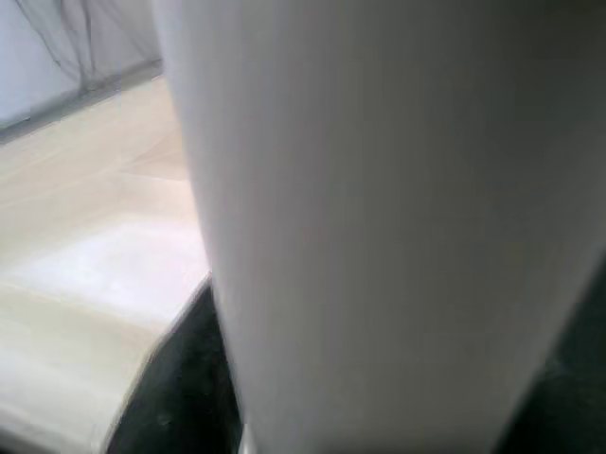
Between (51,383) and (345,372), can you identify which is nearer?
(345,372)

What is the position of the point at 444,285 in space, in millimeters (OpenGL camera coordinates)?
(19, -8, -51)

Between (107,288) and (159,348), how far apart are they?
0.157 m

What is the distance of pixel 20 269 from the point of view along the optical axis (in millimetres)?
213

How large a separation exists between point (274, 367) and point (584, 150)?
0.053 meters

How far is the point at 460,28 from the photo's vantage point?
3.7 cm

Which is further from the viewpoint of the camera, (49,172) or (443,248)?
(49,172)

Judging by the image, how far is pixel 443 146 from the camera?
0.138 feet

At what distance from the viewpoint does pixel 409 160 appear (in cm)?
4.3

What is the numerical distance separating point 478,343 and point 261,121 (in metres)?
0.045

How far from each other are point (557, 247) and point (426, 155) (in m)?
0.026

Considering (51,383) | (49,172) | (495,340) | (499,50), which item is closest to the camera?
(499,50)

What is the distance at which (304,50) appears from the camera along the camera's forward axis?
0.040 m

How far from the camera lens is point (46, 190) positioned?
0.932ft

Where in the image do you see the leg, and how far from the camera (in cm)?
(380, 228), 4.7 cm

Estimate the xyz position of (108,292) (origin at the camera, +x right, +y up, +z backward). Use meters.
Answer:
(-0.101, -0.036, -0.198)

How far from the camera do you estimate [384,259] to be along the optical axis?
0.161 feet

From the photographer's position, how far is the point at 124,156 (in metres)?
0.325
